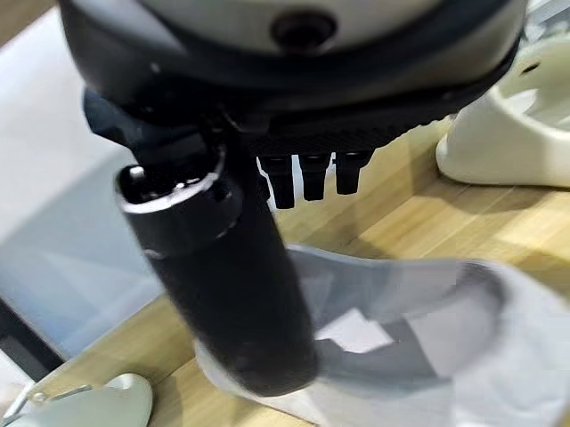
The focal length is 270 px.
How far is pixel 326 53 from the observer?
4.7 centimetres

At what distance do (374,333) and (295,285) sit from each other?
0.368 ft

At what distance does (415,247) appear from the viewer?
0.811 feet

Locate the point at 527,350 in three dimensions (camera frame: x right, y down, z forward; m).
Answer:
(0.101, 0.053, 0.110)

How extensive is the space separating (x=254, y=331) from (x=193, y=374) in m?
0.241

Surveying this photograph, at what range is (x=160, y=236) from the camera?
2.38 inches

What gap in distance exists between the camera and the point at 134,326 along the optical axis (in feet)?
0.910

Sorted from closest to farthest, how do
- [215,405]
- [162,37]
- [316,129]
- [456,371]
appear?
1. [162,37]
2. [316,129]
3. [456,371]
4. [215,405]

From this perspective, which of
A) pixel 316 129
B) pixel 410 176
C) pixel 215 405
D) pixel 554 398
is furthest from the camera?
pixel 410 176

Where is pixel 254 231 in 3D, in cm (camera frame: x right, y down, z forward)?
(-0.8, 0.3, 6.7)

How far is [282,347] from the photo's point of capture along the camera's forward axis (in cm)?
8.9

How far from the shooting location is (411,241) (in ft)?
0.838

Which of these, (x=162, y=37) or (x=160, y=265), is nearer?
(x=162, y=37)

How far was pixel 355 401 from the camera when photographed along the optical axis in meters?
0.118

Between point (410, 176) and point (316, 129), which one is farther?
point (410, 176)

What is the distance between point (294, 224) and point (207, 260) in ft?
0.749

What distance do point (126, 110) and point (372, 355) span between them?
163mm

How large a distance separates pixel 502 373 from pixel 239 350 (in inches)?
4.14

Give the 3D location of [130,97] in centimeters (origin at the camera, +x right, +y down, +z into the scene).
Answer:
(-3.0, -2.4, 5.3)

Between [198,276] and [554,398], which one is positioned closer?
[198,276]

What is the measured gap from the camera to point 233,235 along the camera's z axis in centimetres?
6.5

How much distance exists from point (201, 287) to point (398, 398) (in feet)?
0.331

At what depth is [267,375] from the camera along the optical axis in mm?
96
